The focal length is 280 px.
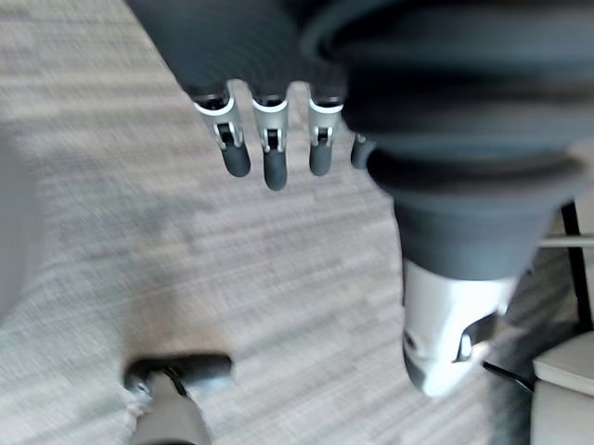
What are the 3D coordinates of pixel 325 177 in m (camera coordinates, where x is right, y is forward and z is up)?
(0.047, 0.685, 0.128)

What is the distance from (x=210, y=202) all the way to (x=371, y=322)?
48.8 cm

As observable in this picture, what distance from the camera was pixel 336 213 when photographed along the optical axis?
692mm

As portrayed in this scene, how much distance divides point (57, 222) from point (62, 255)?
0.181 ft

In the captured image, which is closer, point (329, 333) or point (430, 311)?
point (430, 311)

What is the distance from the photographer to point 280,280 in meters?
0.621

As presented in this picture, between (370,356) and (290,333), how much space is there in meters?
0.235

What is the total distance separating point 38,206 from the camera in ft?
1.477

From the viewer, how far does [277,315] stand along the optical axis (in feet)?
2.015

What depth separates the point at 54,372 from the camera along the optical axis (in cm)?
44.9

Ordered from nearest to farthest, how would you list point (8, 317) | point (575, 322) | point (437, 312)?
point (437, 312)
point (8, 317)
point (575, 322)

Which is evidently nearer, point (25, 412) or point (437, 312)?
point (437, 312)

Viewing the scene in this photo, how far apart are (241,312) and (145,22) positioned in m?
0.566

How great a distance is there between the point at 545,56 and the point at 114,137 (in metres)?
0.609

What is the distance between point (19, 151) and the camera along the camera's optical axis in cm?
44.5

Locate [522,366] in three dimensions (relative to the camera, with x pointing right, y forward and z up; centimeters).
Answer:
(74.1, 97.2, -47.0)

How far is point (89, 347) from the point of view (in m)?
0.470

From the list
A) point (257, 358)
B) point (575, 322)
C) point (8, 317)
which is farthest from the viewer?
point (575, 322)

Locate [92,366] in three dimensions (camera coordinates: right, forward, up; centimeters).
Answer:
(-35.7, 47.1, -22.8)

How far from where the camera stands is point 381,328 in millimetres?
733

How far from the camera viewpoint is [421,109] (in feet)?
0.162

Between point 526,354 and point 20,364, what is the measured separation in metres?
1.355
